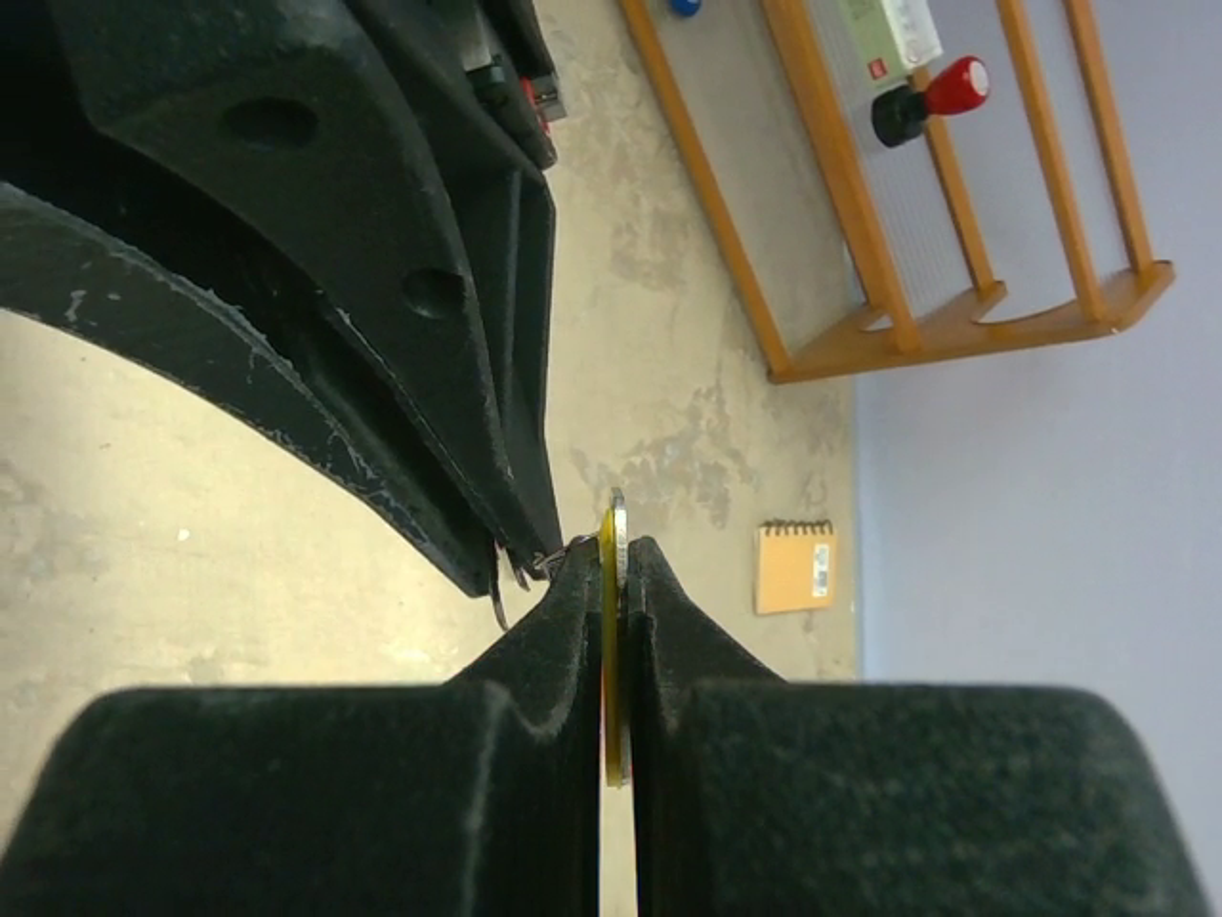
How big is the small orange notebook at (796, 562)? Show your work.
Actual size ≈ 8.4 cm
Endpoints: (796, 522), (796, 610)
Apparent size = 610 - 522 = 88 px
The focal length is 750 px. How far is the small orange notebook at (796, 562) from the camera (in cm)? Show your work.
Depth = focal length * actual size / apparent size = 750 * 8.4 / 88 = 71.6 cm
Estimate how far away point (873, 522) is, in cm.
80.4
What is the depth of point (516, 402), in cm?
14.8
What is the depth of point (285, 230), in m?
0.080
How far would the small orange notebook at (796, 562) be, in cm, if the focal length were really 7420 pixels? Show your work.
Depth = focal length * actual size / apparent size = 7420 * 8.4 / 88 = 708.3 cm
